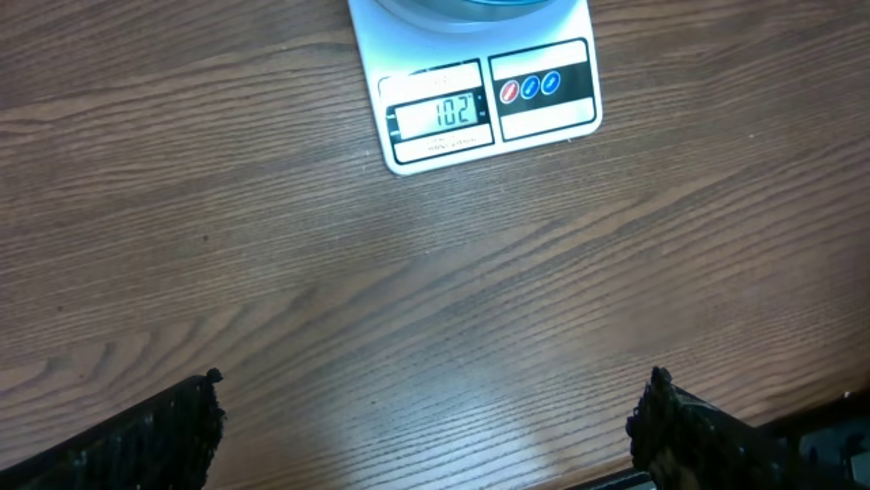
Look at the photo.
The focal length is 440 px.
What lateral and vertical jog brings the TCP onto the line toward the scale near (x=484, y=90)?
3.2 cm to the right and 3.6 cm up.

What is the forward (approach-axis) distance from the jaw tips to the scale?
23.6 cm.

